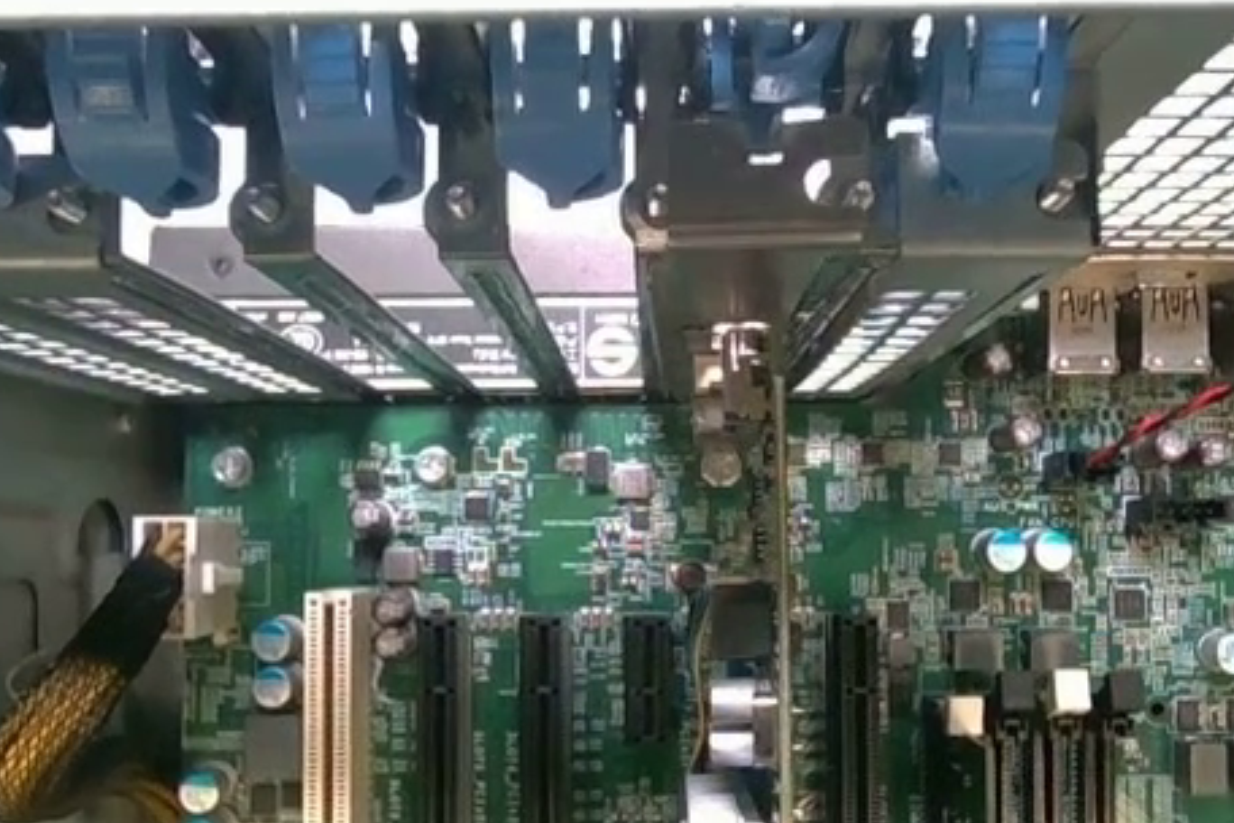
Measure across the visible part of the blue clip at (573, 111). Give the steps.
True size ≈ 1.2 cm
Opposite edges: (493, 116), (617, 109)
Size in the image = √((617 − 493)² + (116 − 109)²) = 124 px
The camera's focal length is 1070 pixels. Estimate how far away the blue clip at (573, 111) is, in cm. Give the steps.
Depth = focal length × true size ÷ size in the image = 1070 × 1.2 ÷ 124 = 10.4 cm
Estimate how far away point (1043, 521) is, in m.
0.217
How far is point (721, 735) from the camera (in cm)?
15.9
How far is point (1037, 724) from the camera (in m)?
0.205
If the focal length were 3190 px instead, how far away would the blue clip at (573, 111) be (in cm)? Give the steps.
Depth = focal length × true size ÷ size in the image = 3190 × 1.2 ÷ 124 = 30.9 cm
